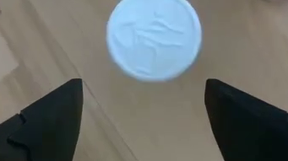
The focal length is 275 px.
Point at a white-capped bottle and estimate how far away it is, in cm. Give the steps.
Position in the image: (154, 33)
Edges: (107, 34), (202, 34)
Size in the image = 202 − 107 = 95 px
Physical size ≈ 3.8 cm
Depth = focal length × physical size ÷ size in the image = 275 × 3.8 ÷ 95 = 11.0 cm
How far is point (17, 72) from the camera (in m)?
0.247
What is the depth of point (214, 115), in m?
0.099
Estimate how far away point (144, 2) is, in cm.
11.1
